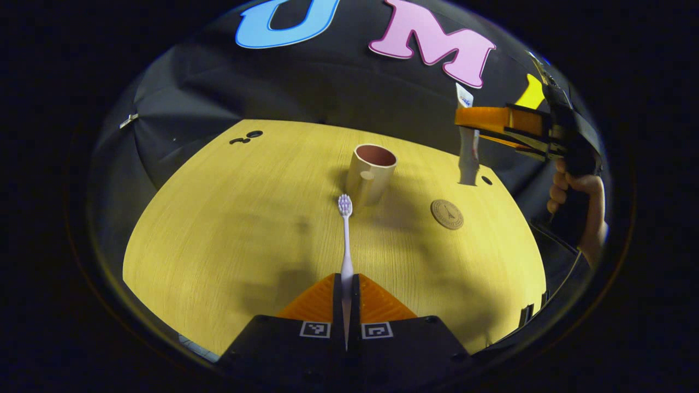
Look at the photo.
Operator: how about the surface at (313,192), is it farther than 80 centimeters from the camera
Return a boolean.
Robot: false
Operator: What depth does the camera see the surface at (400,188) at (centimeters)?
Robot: 38.6
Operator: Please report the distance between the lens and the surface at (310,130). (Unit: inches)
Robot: 20.3
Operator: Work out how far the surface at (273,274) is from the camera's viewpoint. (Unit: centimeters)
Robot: 20.5
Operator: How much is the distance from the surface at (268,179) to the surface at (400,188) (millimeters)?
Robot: 289
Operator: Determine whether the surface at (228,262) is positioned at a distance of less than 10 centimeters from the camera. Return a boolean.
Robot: false
